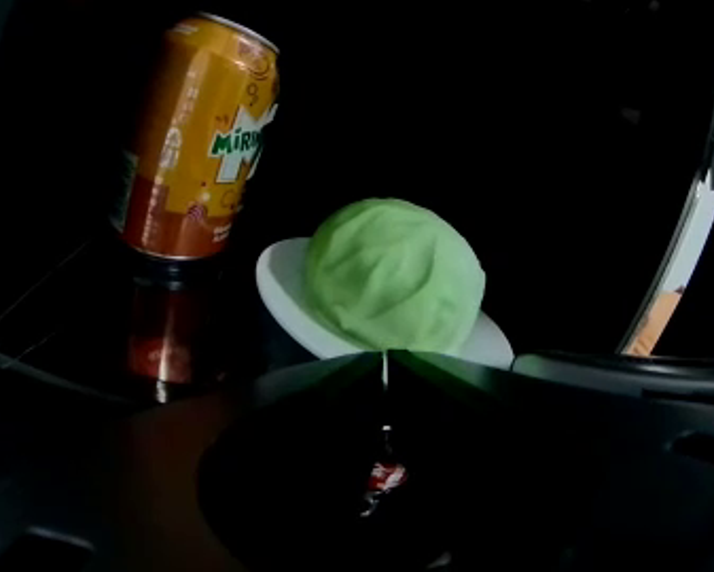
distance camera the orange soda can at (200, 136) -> Approx. 11.3 cm
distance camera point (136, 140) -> Approx. 11.0 cm
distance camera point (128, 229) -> Approx. 12.6 cm
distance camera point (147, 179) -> Approx. 11.6 cm
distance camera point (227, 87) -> Approx. 10.7 cm
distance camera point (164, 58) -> Approx. 9.5 cm
